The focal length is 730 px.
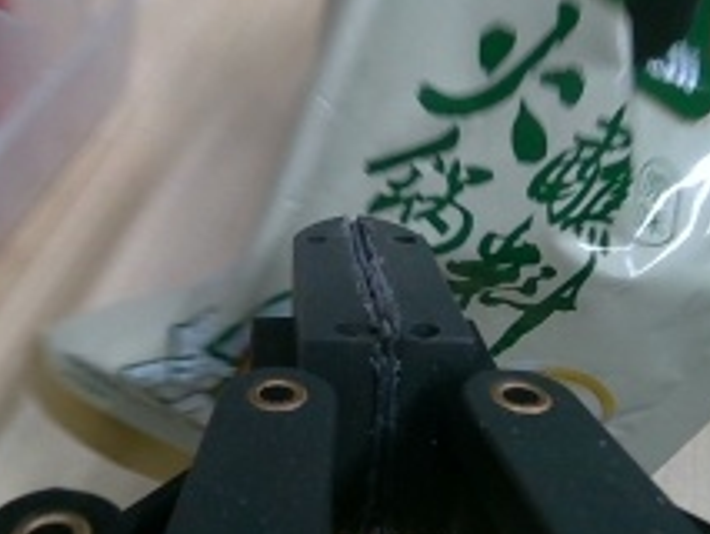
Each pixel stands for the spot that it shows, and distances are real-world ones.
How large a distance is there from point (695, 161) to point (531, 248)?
1.47 inches

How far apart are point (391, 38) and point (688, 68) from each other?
6.3cm

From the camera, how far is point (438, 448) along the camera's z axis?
0.269 ft

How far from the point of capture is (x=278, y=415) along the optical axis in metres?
0.069

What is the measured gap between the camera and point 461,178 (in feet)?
0.473

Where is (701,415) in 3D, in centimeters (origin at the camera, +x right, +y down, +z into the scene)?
(7.1, 3.0, 15.7)

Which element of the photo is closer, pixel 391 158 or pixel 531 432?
pixel 531 432

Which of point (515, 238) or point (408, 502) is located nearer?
point (408, 502)

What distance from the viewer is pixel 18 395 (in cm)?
18.4

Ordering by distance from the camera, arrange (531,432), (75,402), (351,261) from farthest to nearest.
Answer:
(75,402) > (351,261) > (531,432)

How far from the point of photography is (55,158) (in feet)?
0.690

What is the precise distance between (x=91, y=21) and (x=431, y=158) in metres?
0.133

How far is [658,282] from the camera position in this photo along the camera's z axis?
5.78 inches

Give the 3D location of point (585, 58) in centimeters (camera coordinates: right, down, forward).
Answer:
(4.5, -4.1, 14.4)

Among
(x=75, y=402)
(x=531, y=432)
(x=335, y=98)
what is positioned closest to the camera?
(x=531, y=432)

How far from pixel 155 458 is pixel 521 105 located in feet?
0.404

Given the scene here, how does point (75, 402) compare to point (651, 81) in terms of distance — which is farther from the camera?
point (75, 402)

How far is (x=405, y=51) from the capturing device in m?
0.131

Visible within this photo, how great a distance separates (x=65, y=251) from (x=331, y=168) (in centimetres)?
11.0

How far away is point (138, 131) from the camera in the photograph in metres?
0.239

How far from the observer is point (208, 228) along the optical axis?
225mm

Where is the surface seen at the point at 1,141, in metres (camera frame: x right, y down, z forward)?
(-0.083, -0.029, 0.163)

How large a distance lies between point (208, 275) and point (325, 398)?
5.91 inches
